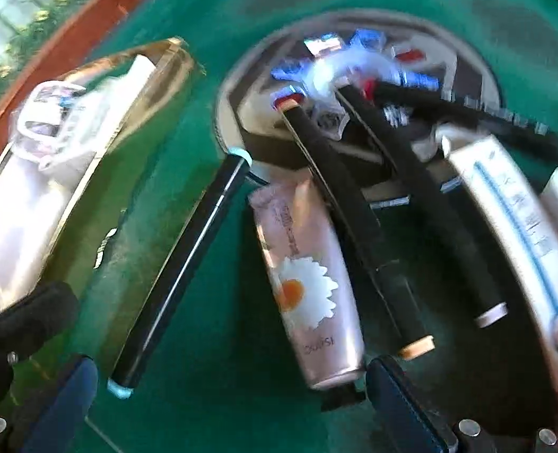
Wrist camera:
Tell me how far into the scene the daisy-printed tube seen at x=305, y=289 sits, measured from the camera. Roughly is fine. About 13 centimetres
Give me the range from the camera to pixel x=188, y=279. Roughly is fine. About 16 centimetres
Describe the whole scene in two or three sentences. Several slim dark sticks and a pinkish tube with a daisy printed on it lie on a dark green surface. Behind them are shiny beaded items with blue and clear pieces, and a light-coloured object is partly visible at the left. Dark, rounded parts show at the lower edges of the view.
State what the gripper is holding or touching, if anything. The gripper doesn't appear to be holding anything.
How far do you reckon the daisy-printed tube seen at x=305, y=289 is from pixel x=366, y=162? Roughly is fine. About 8 centimetres
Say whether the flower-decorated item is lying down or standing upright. Lying down
